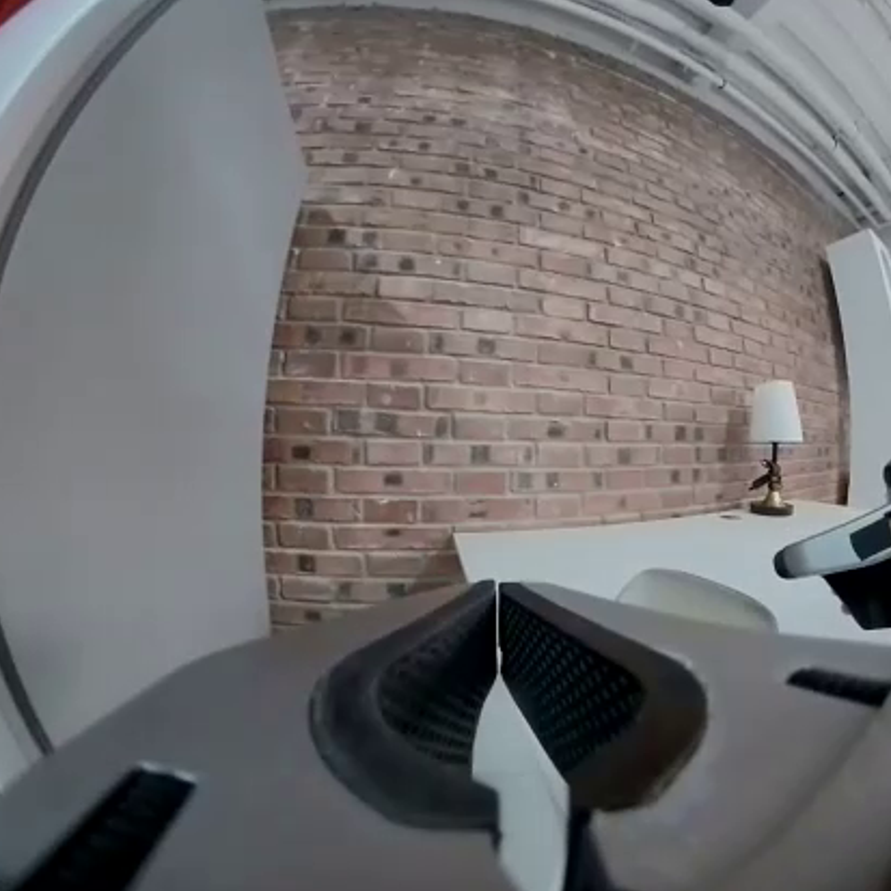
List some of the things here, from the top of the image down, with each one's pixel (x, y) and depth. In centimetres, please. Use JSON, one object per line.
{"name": "white table lamp", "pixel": [775, 419], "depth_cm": 72.7}
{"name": "white chair", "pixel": [669, 592], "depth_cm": 29.6}

